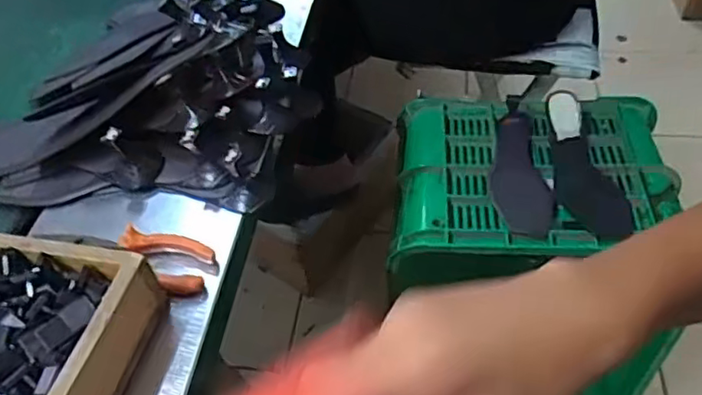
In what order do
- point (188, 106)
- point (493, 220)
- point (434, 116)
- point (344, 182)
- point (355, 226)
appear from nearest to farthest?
point (188, 106) → point (493, 220) → point (434, 116) → point (344, 182) → point (355, 226)

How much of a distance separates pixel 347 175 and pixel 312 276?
0.990ft

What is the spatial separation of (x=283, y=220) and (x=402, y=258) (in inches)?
18.19

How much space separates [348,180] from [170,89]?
692 millimetres

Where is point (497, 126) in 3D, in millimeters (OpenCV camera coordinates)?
(227, -110, 927)

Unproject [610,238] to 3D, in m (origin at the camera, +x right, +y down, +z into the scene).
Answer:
(0.325, 0.052, 0.752)

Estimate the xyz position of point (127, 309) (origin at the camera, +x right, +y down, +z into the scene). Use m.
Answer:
(-0.162, 0.081, 0.437)

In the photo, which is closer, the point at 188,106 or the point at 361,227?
the point at 188,106

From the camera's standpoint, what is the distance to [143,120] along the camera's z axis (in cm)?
57.4

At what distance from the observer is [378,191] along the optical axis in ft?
4.22

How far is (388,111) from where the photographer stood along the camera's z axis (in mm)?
1400

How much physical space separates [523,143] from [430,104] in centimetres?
15.6

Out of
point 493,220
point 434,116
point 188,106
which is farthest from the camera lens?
point 434,116

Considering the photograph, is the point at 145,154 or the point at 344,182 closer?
the point at 145,154

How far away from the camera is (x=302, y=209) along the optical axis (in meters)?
1.20

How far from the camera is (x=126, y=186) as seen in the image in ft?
1.87

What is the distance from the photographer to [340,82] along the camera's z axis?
135.9 centimetres

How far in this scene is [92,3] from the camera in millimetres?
852

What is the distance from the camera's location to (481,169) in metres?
0.86

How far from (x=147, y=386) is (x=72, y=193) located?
0.747 ft

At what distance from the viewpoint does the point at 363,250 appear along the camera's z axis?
1.46 metres

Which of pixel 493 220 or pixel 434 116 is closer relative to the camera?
pixel 493 220

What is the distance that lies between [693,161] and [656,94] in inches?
13.93
